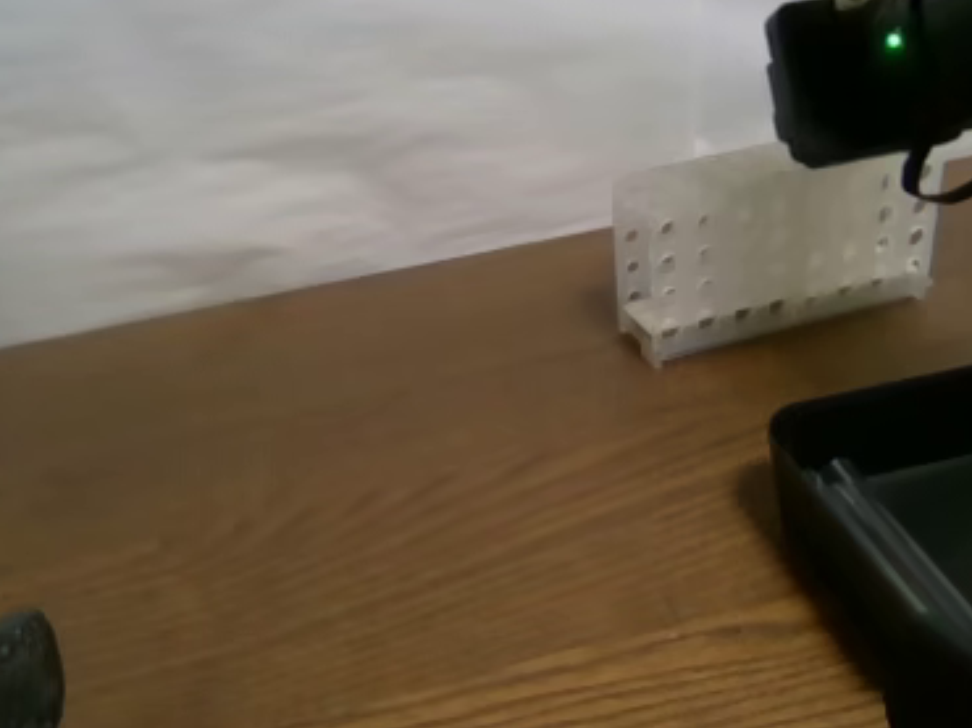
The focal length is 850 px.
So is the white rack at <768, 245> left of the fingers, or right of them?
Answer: right
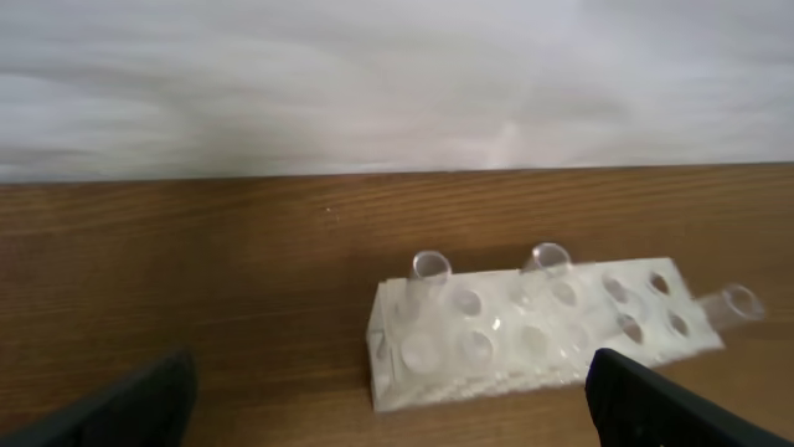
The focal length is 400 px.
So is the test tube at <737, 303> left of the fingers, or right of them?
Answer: right
